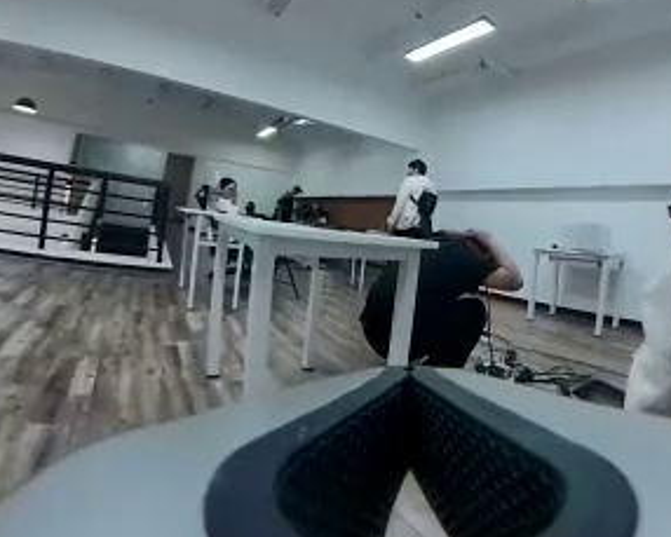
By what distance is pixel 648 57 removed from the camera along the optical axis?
90.42 inches

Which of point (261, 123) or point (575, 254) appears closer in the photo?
point (575, 254)

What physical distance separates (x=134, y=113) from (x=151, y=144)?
0.508m

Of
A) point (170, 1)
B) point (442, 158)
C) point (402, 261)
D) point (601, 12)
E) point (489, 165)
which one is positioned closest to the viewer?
point (402, 261)

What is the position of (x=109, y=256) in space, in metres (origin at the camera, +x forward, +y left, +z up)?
(3.761, 2.511, 0.053)

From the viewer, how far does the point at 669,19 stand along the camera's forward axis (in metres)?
1.923

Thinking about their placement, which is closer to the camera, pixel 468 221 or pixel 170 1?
pixel 170 1

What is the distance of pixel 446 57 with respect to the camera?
161.12 inches

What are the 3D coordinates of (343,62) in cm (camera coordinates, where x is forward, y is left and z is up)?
(446.8, -3.4, 288.3)

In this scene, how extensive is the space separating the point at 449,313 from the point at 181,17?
4276 millimetres

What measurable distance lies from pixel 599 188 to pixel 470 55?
2.434 meters

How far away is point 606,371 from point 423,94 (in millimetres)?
4879

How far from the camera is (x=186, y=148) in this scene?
16.387ft

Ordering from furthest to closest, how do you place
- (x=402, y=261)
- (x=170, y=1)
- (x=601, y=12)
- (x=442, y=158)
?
(x=442, y=158) → (x=170, y=1) → (x=601, y=12) → (x=402, y=261)

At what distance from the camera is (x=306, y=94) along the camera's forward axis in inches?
170.69

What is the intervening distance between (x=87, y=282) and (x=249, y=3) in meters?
3.626

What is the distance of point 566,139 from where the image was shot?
10.764 ft

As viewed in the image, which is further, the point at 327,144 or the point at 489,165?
the point at 327,144

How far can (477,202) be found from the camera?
4.566 m

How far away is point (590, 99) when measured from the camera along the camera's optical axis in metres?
2.962

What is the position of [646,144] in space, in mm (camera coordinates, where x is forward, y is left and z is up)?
(2512, -3036, 1126)

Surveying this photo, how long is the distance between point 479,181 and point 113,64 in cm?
471.3

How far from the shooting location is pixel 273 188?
5.555 metres
